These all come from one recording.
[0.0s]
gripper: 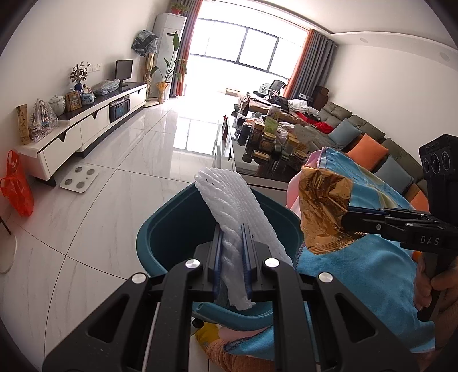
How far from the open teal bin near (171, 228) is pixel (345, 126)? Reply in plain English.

About 253.9 centimeters.

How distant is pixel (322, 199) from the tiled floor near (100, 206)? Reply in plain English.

It comes to 120.9 centimeters.

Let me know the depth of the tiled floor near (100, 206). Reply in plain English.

The depth is 90.6 centimeters.

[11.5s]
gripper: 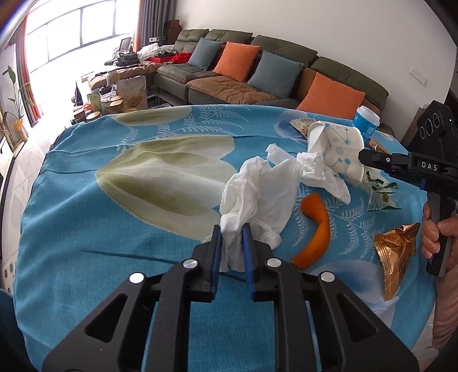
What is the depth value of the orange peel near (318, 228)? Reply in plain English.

Roughly 13.1 centimeters.

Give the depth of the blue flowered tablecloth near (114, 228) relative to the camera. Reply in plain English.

11.6 centimeters or so.

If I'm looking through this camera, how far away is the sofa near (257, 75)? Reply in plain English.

The sofa near (257, 75) sits about 130.8 centimeters away.

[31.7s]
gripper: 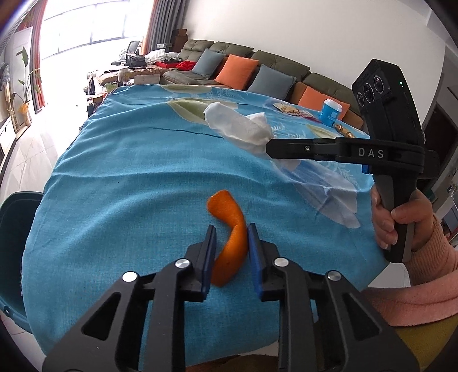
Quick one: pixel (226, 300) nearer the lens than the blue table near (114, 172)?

Yes

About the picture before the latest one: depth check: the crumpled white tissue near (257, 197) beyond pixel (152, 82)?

No

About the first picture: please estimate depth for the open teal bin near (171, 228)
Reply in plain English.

24.5 centimeters from the camera.

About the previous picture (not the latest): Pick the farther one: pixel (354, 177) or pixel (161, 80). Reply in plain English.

The farther one is pixel (161, 80).

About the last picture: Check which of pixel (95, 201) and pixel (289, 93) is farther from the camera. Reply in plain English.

Looks like pixel (289, 93).

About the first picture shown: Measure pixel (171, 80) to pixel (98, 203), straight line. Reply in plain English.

About 281.1 centimeters apart.

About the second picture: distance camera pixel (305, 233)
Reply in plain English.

14.3 centimeters.

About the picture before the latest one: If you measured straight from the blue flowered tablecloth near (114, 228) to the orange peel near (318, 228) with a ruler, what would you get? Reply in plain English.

Best guess: 16.7 centimeters.

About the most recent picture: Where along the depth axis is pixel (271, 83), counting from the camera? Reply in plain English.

Estimated at 141.5 centimeters.

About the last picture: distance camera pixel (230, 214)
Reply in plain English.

Estimated at 13.2 centimeters.

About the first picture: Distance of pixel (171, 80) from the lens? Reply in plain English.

Approximately 277.2 centimeters.

